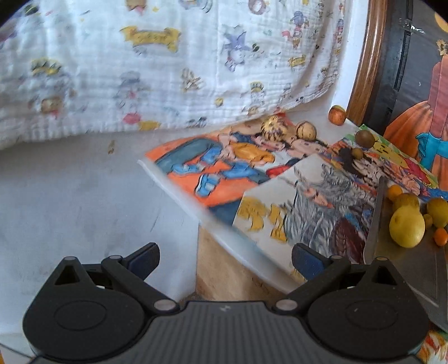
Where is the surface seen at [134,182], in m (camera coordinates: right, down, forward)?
(-0.141, -0.018, 0.300)

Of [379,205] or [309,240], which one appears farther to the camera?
[379,205]

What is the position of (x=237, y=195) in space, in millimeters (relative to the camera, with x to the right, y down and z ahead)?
(14, 2, 235)

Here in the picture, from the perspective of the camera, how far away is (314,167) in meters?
0.312

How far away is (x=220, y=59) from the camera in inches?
9.57

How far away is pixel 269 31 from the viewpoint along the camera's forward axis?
0.254 metres

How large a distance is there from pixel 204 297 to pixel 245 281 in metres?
0.305

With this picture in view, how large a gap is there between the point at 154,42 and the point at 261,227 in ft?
0.761

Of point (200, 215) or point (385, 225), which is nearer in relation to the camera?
point (200, 215)

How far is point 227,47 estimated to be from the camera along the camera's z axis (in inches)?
9.30

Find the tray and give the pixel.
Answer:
(419,268)

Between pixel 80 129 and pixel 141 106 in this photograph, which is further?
pixel 141 106

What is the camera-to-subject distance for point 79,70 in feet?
0.474

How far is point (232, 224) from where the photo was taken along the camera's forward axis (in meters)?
0.202

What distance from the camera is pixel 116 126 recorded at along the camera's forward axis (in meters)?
0.217

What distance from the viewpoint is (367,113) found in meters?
0.711

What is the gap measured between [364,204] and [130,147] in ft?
1.173

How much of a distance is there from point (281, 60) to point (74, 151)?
1.201ft
